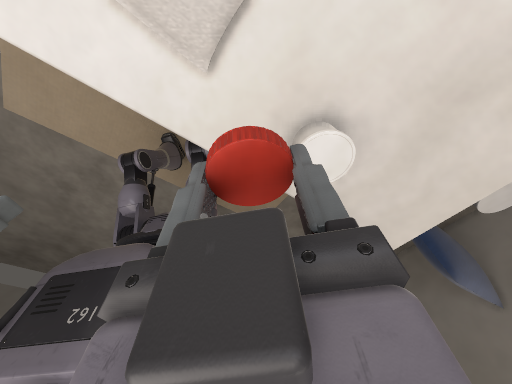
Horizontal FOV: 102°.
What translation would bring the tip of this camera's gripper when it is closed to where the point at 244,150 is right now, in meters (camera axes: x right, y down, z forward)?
(-0.003, -0.008, -0.032)

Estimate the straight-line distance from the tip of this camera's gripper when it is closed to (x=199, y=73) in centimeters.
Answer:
32.6

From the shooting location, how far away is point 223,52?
14.59 inches

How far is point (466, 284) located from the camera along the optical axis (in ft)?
4.184

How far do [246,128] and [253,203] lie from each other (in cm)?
5.8

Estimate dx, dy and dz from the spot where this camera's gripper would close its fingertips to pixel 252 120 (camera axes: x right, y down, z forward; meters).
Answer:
(-0.004, -0.136, 0.291)

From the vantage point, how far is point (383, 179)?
558 mm

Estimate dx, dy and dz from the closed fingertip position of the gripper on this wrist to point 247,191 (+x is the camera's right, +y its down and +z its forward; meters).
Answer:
(-0.003, 0.017, -0.007)

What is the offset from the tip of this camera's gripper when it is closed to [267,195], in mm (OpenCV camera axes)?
(12, 20, -2)

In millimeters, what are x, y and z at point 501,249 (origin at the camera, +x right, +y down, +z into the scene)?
(1905, 446, 1619)

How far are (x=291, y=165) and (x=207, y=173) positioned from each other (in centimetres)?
5.5

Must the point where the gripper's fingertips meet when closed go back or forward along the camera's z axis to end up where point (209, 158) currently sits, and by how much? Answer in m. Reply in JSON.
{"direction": "back", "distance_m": 0.025}

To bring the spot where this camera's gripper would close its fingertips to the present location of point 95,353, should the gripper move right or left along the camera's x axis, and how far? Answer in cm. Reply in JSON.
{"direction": "left", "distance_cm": 4.0}

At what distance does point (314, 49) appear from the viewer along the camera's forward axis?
14.64 inches

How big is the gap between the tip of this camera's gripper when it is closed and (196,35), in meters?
0.307

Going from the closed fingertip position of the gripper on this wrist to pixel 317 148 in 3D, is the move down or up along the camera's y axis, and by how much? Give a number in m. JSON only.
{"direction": "up", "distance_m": 0.068}

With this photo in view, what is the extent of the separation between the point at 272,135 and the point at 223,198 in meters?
0.058

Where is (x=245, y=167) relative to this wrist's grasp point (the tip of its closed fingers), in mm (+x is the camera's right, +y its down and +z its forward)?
(-3, 1, -23)

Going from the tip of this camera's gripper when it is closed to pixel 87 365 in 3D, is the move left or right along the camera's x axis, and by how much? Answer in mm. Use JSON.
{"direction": "left", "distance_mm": 40}

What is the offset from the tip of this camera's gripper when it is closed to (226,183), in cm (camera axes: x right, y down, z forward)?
(-1.7, 1.1, -1.4)
